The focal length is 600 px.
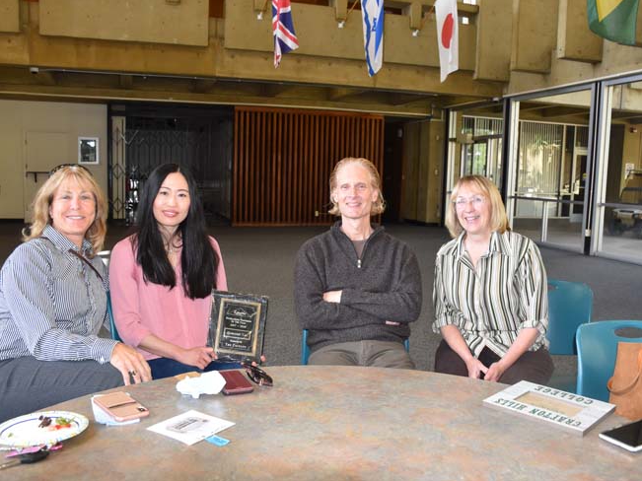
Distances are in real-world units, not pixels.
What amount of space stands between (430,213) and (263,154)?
4141 mm

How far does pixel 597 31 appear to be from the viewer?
6068mm

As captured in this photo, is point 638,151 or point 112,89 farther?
point 112,89

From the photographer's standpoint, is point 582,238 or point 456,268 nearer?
point 456,268

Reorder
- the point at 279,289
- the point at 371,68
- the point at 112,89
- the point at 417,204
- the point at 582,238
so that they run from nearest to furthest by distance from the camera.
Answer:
the point at 279,289 → the point at 371,68 → the point at 582,238 → the point at 112,89 → the point at 417,204

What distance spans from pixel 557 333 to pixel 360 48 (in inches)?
292

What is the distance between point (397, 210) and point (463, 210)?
13.2 meters

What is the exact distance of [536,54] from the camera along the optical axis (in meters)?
9.63

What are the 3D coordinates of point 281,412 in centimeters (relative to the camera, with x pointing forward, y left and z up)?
(142, 9, -41)

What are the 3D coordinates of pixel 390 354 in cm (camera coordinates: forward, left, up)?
(234, -27, -44)

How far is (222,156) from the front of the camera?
15.1 meters

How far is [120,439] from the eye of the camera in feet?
4.12

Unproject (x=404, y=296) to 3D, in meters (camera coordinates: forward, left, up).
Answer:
(2.43, -0.34, -0.22)

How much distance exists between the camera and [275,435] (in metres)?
1.30

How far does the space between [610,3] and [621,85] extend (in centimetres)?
319

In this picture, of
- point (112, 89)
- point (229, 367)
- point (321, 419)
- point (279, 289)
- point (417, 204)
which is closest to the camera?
point (321, 419)

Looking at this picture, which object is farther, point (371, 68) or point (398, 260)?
point (371, 68)

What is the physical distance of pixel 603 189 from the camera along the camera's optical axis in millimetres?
9141

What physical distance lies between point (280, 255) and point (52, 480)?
7.68m

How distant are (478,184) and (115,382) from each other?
1.63m

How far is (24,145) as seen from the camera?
1261cm

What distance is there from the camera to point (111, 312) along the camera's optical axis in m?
2.31

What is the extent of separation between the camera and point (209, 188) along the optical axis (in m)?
16.8
